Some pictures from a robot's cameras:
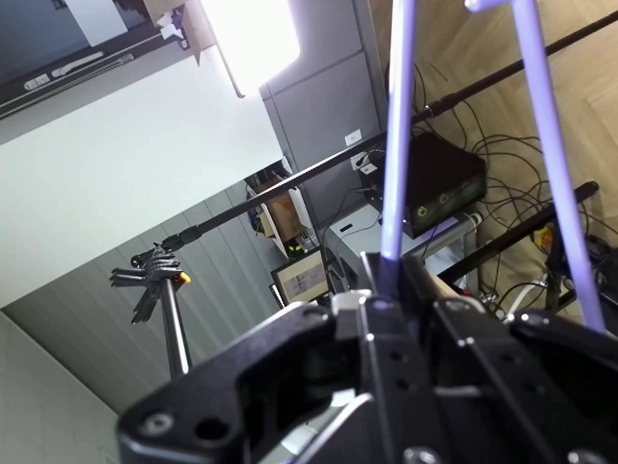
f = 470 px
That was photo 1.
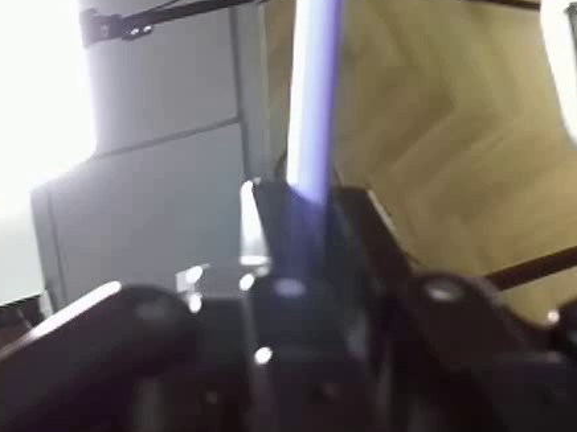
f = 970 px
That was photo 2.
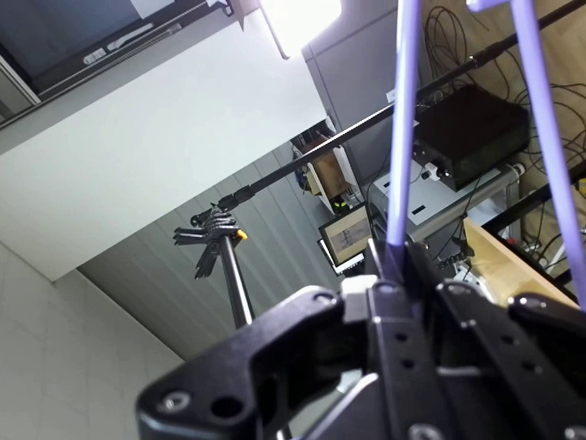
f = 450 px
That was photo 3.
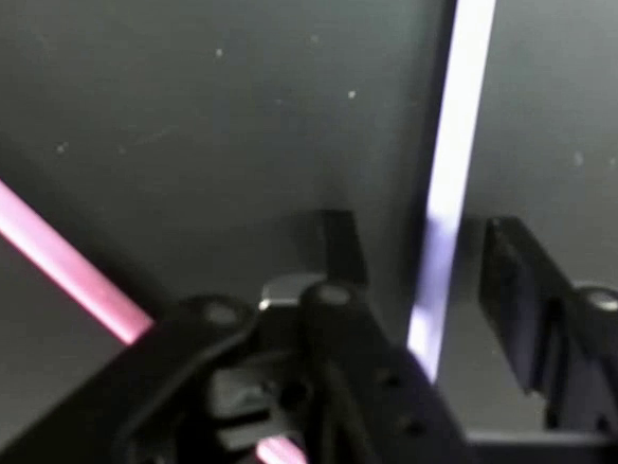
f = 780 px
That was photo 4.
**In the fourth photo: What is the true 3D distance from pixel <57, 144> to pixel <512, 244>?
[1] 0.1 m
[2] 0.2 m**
[1] 0.1 m

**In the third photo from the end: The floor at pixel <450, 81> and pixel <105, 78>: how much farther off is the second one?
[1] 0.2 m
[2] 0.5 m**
[2] 0.5 m

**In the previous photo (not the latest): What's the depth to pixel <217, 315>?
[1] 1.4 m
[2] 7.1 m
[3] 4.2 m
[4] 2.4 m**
[3] 4.2 m

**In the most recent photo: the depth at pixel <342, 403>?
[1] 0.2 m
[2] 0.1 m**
[2] 0.1 m

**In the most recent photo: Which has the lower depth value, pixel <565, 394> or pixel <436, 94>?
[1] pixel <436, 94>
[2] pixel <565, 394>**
[2] pixel <565, 394>

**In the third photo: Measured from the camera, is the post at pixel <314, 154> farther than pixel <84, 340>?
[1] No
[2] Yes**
[1] No

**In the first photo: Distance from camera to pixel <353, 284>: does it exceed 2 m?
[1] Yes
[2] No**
[1] Yes

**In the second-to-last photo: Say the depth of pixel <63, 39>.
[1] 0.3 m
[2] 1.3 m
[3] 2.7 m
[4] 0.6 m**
[3] 2.7 m

